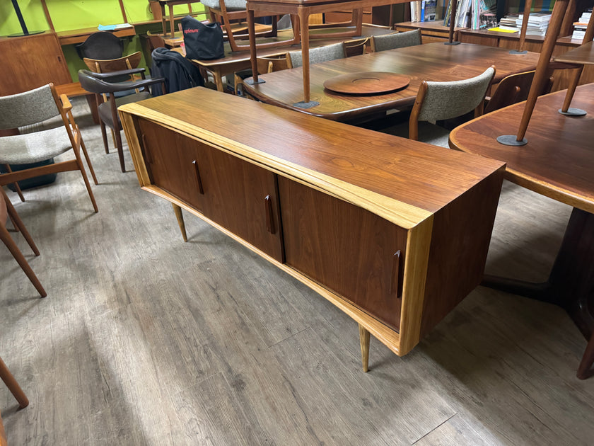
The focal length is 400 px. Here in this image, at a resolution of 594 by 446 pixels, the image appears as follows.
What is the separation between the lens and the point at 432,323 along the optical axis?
1.13 metres

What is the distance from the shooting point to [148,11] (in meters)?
5.58

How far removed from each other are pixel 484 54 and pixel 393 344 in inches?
83.1

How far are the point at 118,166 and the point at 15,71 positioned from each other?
2559 millimetres

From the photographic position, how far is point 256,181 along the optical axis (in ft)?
4.20

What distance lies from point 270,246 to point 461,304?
830mm

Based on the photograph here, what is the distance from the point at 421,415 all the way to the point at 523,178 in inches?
30.0

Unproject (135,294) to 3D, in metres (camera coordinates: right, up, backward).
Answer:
(-0.74, -0.33, -1.82)

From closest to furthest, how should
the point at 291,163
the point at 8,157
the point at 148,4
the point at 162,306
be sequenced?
the point at 291,163 < the point at 162,306 < the point at 8,157 < the point at 148,4

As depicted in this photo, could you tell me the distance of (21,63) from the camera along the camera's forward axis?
4480 mm

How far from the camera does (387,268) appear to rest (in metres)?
1.01

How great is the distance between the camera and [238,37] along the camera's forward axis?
3590mm

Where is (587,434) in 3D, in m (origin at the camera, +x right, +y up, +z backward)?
(0.83, -0.60, -1.13)

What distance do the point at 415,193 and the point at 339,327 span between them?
78cm

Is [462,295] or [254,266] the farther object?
[254,266]

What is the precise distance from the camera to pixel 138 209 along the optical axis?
8.28 ft

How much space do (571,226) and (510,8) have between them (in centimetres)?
332

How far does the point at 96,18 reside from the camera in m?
5.30

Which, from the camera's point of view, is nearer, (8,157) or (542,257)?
(542,257)

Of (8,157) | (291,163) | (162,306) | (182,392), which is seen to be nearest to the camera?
(291,163)

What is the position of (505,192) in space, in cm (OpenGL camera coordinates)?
(123, 18, -234)

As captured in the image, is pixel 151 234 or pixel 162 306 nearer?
pixel 162 306

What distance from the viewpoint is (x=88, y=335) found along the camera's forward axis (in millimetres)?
1615
